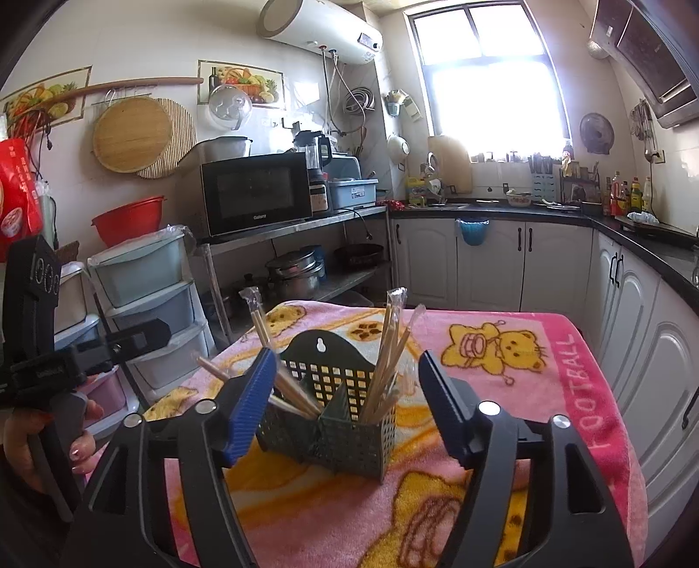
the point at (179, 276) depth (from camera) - 75 cm
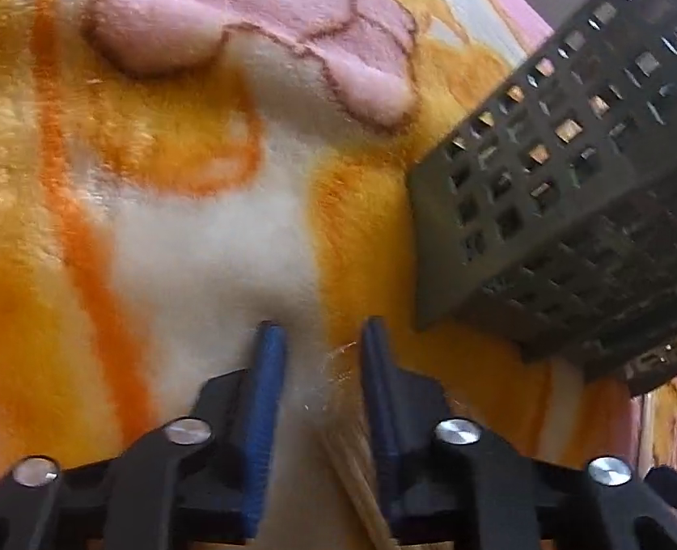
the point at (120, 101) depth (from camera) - 12 cm
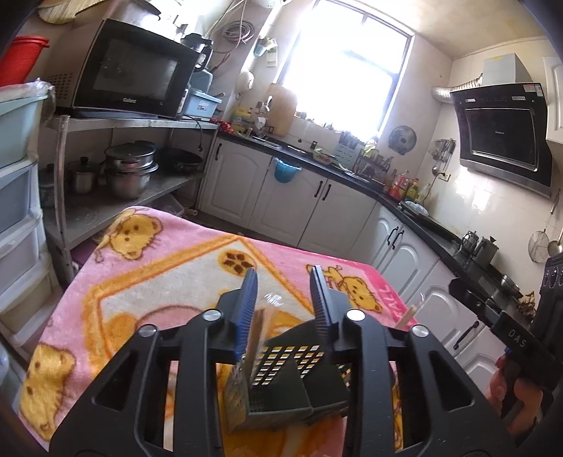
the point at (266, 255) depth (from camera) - 54 cm
